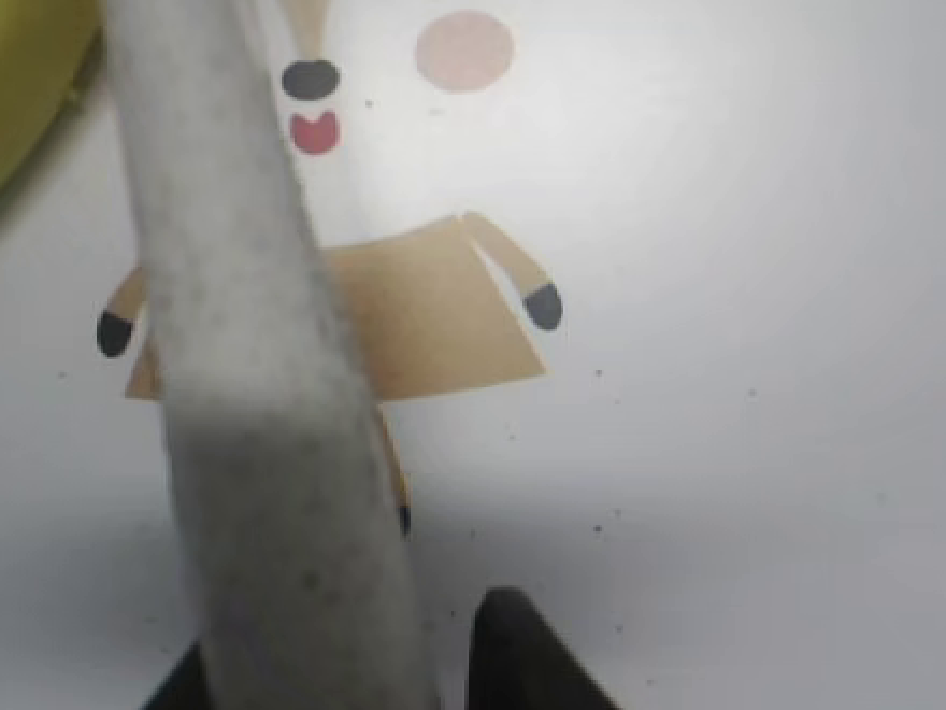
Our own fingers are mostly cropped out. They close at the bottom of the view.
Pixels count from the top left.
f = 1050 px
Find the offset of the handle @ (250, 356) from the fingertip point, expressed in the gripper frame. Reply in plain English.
1.0 cm to the left, 4.8 cm up and 2.2 cm back.
